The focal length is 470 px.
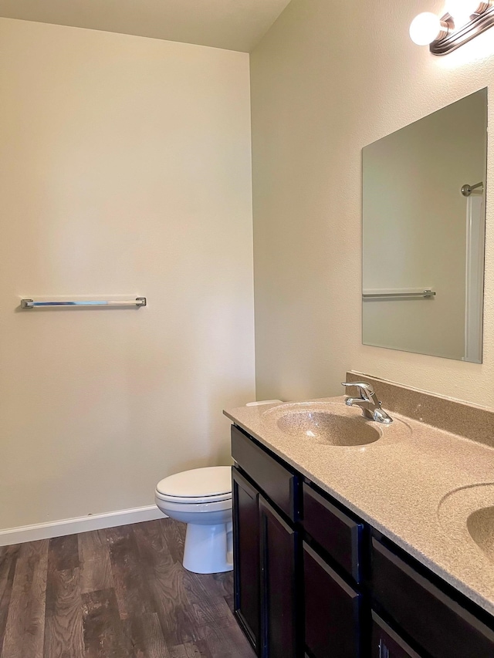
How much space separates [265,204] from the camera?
2.65 meters

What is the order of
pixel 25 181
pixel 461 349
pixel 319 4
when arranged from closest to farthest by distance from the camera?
1. pixel 461 349
2. pixel 319 4
3. pixel 25 181

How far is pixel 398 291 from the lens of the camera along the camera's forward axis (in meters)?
1.65

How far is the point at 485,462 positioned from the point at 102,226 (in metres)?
2.15

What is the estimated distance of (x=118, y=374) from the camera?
265cm

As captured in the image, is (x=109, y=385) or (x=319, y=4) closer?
(x=319, y=4)

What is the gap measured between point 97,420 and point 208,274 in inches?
40.8

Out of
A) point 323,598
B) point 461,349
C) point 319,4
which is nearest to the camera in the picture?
point 323,598

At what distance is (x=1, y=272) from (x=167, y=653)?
6.18ft

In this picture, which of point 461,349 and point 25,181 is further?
point 25,181

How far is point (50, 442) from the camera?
2.55m

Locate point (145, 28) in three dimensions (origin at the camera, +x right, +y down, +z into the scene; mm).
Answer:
(-531, -1570, 2479)

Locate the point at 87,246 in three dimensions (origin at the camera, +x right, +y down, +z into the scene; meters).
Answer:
(-0.85, -0.44, 2.54)

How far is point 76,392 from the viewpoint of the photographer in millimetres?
2578

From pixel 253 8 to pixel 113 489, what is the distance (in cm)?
261

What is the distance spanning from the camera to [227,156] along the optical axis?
9.12ft

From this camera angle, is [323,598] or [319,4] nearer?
[323,598]

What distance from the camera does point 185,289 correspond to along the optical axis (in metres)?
2.74

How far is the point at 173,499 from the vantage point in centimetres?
207

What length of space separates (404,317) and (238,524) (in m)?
0.96

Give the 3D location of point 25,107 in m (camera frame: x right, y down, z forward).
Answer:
(-1.12, -1.12, 2.40)

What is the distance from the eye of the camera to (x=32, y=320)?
97.5 inches

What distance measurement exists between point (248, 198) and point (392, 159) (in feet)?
4.33
